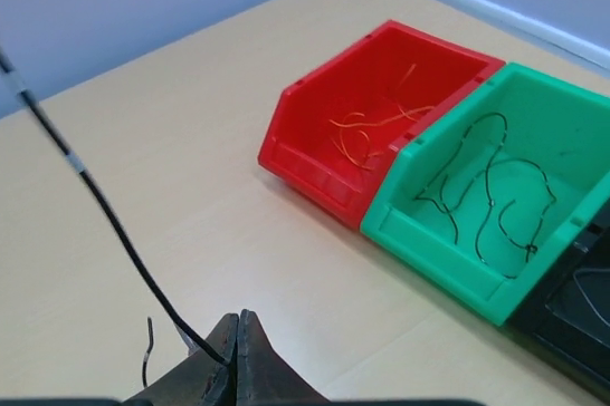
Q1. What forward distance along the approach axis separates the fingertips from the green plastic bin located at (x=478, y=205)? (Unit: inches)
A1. 7.6 inches

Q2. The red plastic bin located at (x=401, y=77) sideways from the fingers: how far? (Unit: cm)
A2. 15.0 centimeters right

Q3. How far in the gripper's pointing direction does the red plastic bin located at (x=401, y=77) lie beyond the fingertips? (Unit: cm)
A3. 33.6 centimeters

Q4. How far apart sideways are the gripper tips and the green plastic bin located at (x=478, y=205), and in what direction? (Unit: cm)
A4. 19.3 centimeters right

